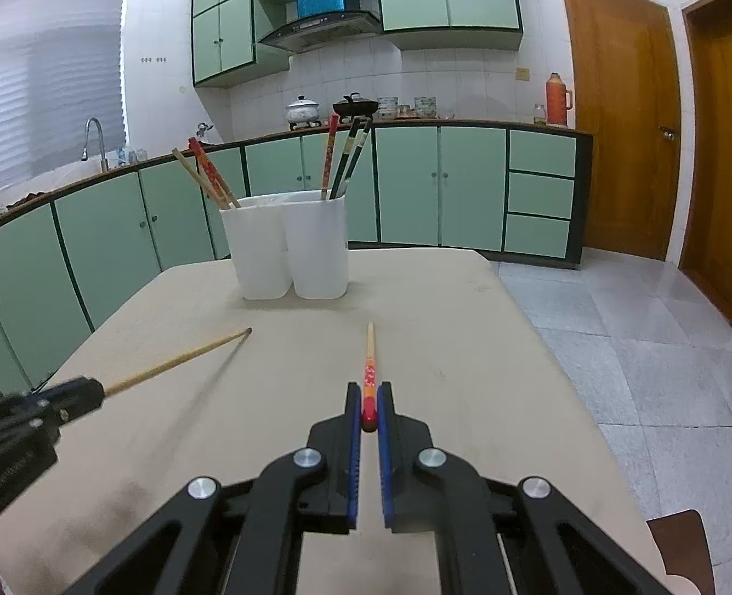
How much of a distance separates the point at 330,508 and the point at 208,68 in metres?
2.814

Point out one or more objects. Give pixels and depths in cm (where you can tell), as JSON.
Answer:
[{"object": "red-and-orange patterned chopstick", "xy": [369, 374]}, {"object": "grey tiled floor", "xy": [613, 347], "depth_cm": 102.2}]

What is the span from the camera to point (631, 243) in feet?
6.086

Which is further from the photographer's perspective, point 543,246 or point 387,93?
point 387,93

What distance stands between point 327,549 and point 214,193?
1.189 ft

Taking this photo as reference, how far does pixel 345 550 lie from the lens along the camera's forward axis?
14.2 centimetres

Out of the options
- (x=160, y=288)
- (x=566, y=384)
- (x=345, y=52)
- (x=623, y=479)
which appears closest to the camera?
(x=623, y=479)

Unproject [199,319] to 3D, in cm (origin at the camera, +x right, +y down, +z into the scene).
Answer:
(-20.8, 2.6, 38.3)

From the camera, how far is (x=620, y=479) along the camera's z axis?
150mm

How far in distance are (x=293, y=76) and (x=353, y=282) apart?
2.493m

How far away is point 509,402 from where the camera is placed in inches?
9.19

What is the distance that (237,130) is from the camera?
2.537 meters

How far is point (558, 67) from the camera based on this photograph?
153.3 centimetres

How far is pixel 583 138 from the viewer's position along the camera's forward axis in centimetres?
131.5

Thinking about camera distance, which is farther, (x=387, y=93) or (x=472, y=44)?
(x=387, y=93)

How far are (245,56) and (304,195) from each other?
220.1 cm

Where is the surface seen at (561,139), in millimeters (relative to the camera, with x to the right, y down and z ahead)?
(994, -820, 1369)

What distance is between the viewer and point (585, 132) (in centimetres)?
130.3
